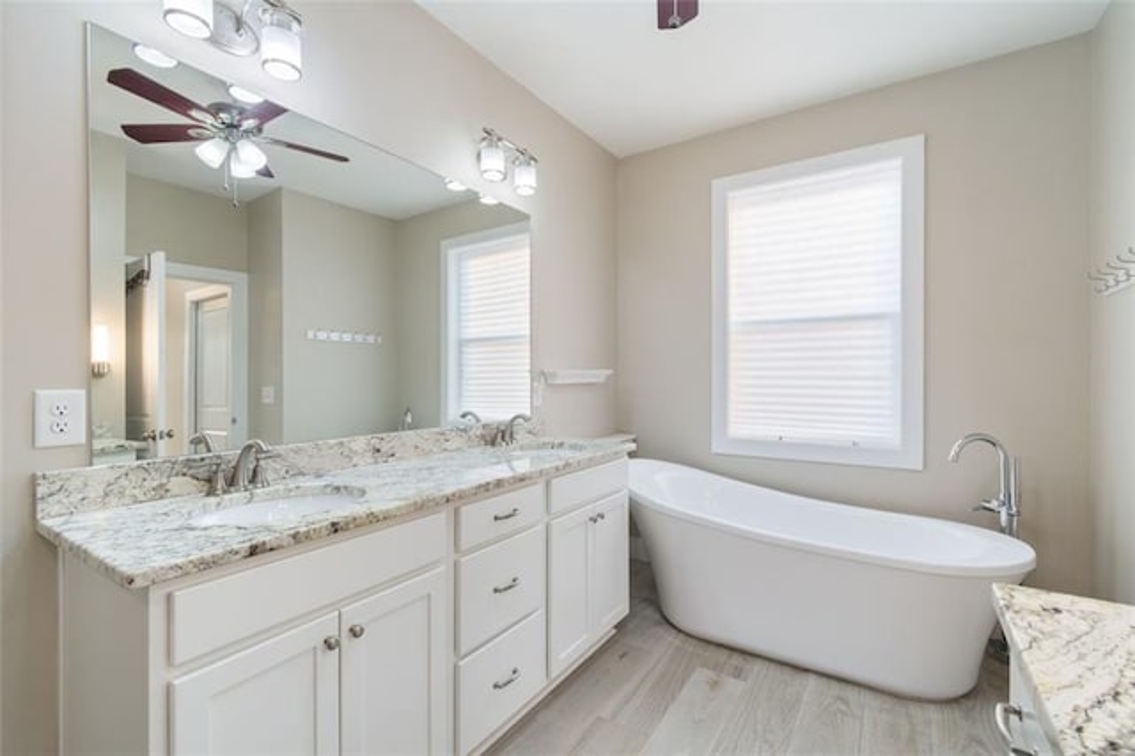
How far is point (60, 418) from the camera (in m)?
1.179
